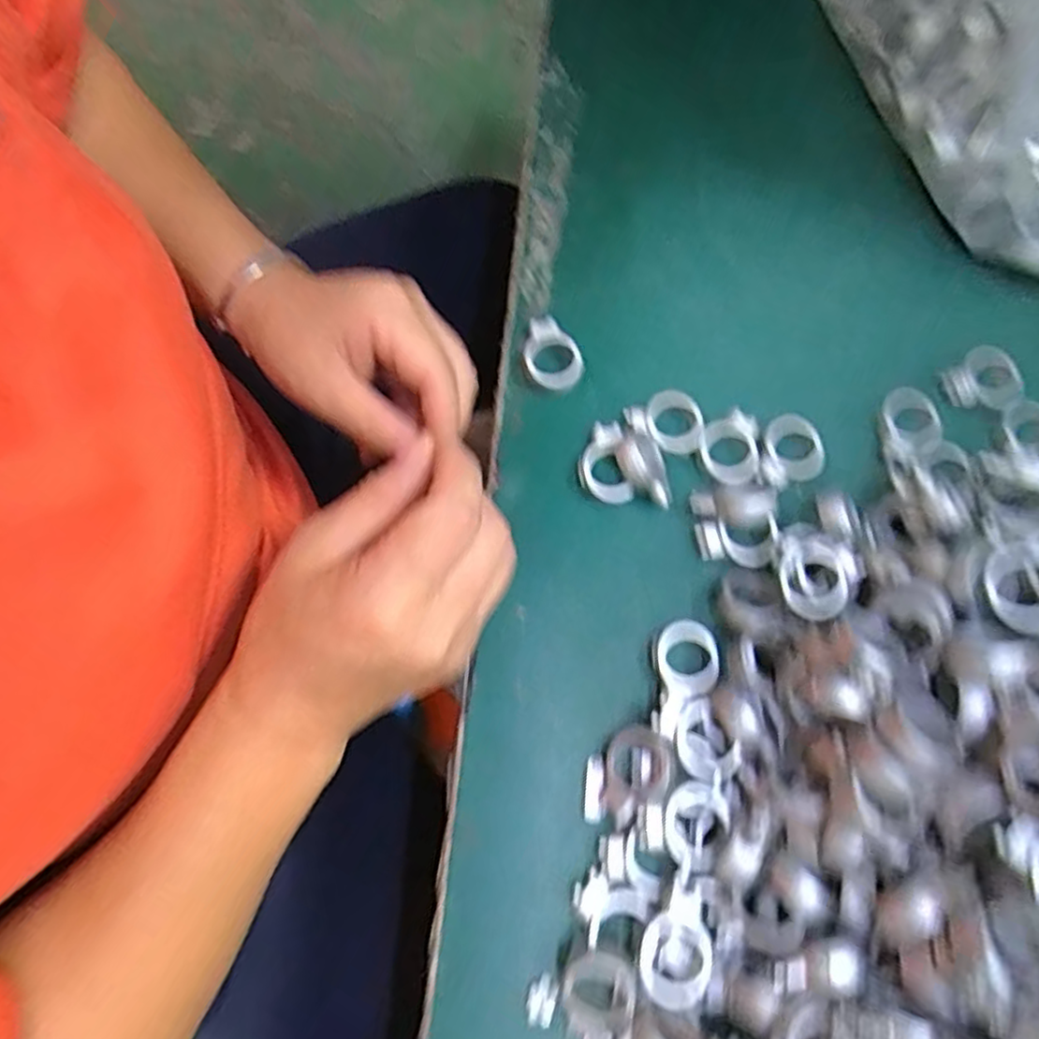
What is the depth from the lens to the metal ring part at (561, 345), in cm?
32.2
